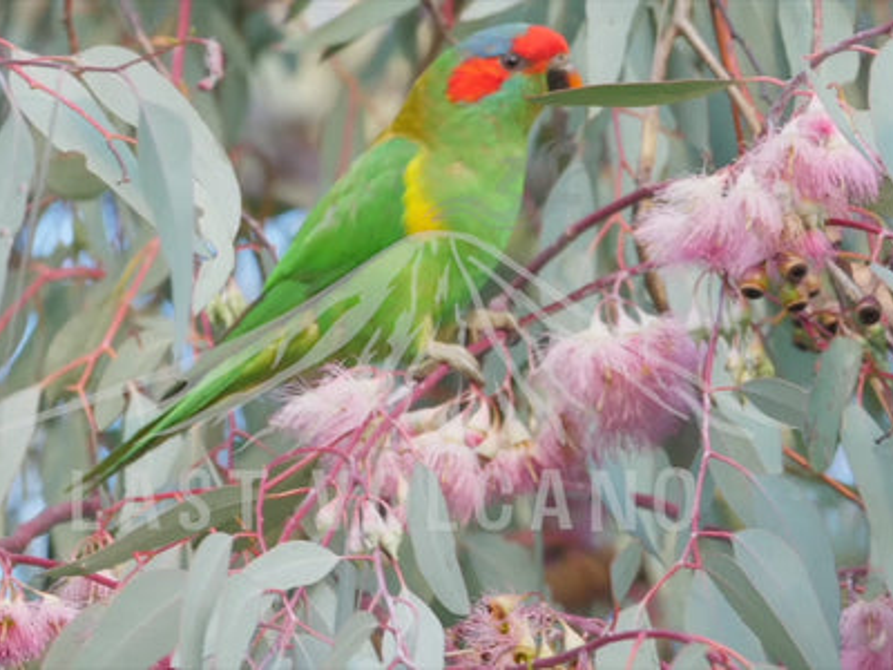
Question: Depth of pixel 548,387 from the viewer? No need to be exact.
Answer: roughly 77 centimetres

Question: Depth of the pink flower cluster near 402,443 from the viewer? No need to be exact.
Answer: roughly 75 centimetres

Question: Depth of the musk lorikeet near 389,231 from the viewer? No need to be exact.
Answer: roughly 94 centimetres

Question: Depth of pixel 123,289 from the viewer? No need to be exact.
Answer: roughly 96 centimetres

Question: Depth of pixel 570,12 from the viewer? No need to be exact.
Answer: roughly 100 centimetres

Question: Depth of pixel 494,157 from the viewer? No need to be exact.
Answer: roughly 95 centimetres

